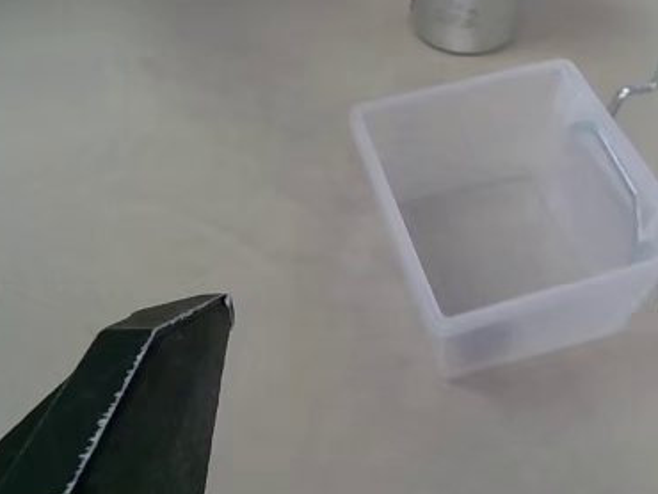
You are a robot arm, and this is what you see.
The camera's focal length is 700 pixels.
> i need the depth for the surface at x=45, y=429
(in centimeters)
Its depth is about 6.6 cm.
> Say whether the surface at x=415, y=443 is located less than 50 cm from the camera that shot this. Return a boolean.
True
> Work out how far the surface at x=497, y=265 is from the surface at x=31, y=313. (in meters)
approx 0.151 m
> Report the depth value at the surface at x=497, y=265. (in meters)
That's 0.227 m.
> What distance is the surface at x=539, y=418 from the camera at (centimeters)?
The surface at x=539, y=418 sits about 19.2 cm away.
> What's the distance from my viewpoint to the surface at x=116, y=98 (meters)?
Maybe 0.298 m.
